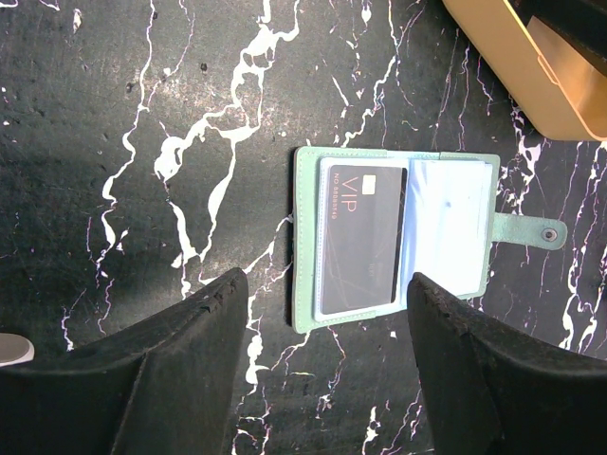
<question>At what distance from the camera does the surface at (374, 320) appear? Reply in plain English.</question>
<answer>Its depth is about 26 cm.</answer>
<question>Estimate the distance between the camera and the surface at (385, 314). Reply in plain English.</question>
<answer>Depth: 26 cm.</answer>
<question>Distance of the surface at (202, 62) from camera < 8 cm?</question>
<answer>Nope.</answer>
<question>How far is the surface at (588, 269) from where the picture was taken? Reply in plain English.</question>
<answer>37 cm from the camera.</answer>
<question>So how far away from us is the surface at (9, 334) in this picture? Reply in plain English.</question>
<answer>Depth: 18 cm.</answer>
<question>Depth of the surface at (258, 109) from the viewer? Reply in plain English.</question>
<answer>It's about 21 cm away.</answer>
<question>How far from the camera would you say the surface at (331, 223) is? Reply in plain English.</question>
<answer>23 cm from the camera.</answer>
